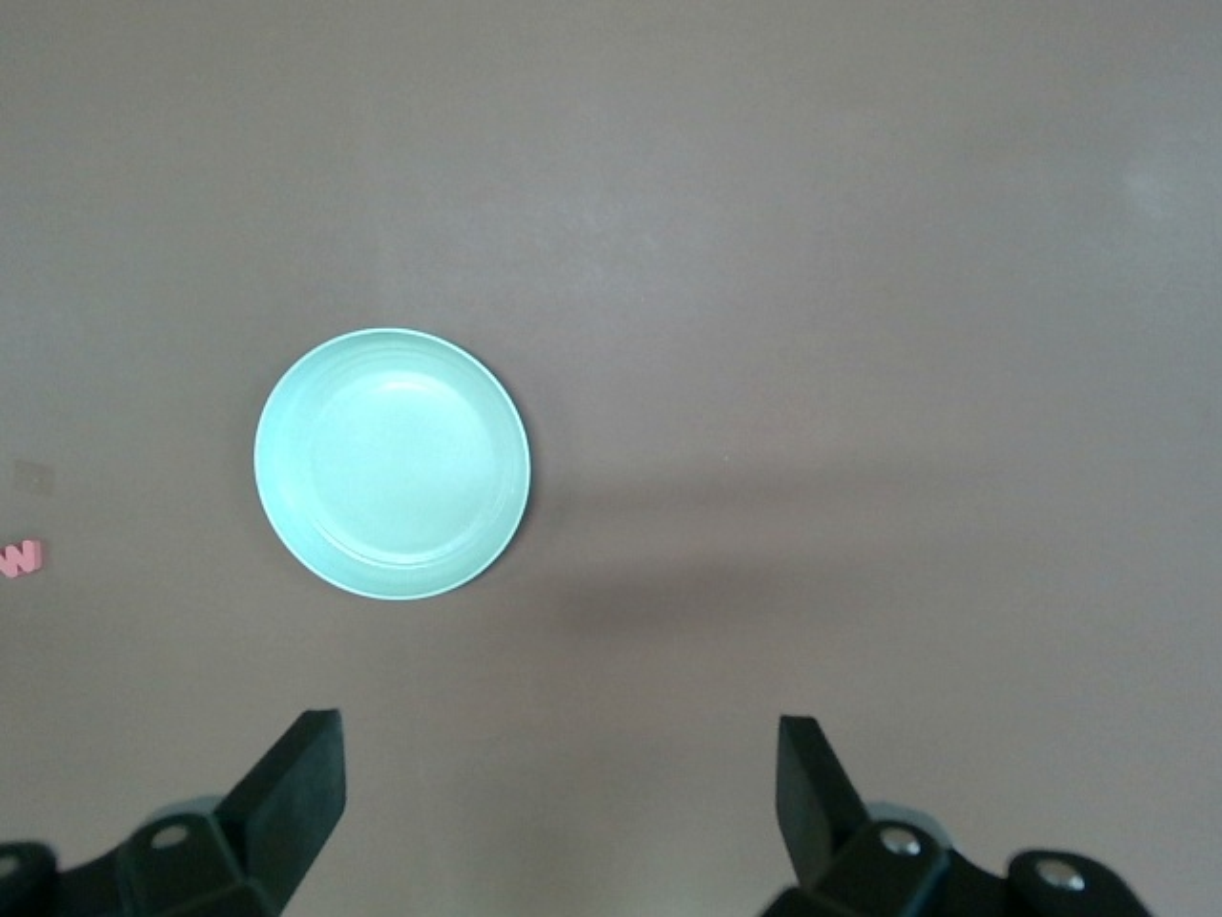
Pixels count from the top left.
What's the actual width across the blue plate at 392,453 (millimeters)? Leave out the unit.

197

